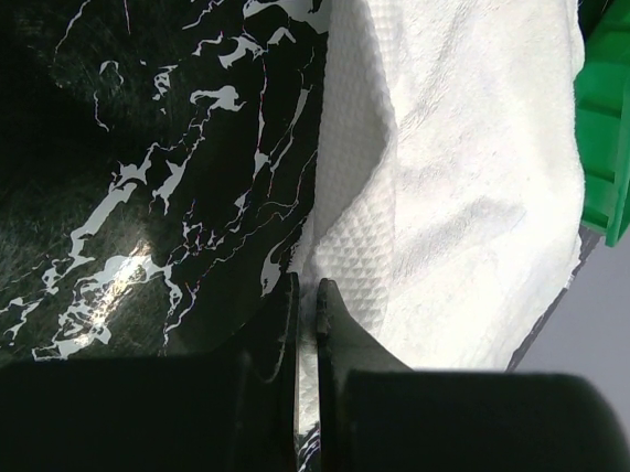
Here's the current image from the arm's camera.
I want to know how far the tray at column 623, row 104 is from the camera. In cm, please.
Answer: 35.3 cm
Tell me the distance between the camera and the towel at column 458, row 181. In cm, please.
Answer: 31.5 cm
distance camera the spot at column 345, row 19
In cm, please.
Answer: 15.3 cm
